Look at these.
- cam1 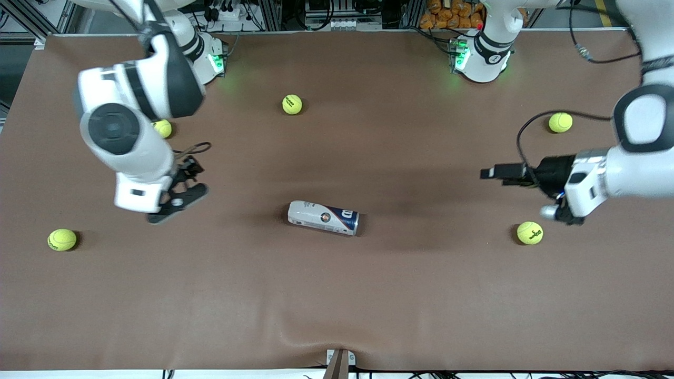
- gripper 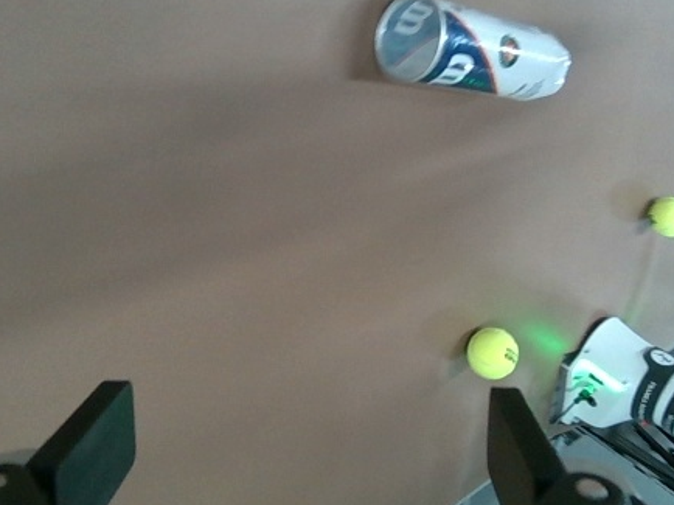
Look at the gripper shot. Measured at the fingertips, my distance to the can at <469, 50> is 40.5 cm.
